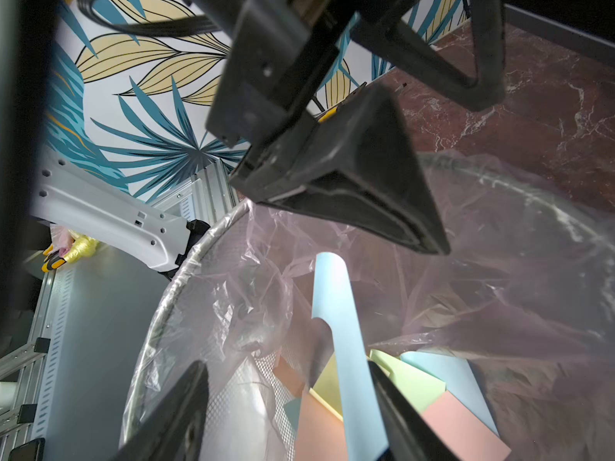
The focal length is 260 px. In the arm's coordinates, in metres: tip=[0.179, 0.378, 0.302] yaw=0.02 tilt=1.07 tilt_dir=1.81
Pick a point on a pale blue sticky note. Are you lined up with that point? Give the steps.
Pale blue sticky note: at (355, 407)
Spot straight below the gripper: (366, 393)
Gap right in the picture: about 0.025 m (as if seen from straight overhead; perspective puts the point's pixel left of the landing spot)
Gap up in the picture: about -0.008 m
Picture right, in the arm's axes = (cos(yaw), sin(yaw)) = (cos(0.02), sin(0.02)) = (1.000, 0.020)
Picture up, in the arm's axes = (-sin(yaw), cos(yaw)) = (-0.020, 1.000)
Move = gap right * picture right + gap up * picture up = 0.025 * (1.000, 0.020) + (-0.008) * (-0.020, 1.000) = (0.025, -0.007) m
Target = tip + move = (0.179, 0.378) + (0.025, -0.007) = (0.204, 0.371) m
Length of the move = sqrt(0.025^2 + (-0.007)^2) = 0.026 m
Lined up (within 0.02 m)? 0.026 >= 0.02, so no
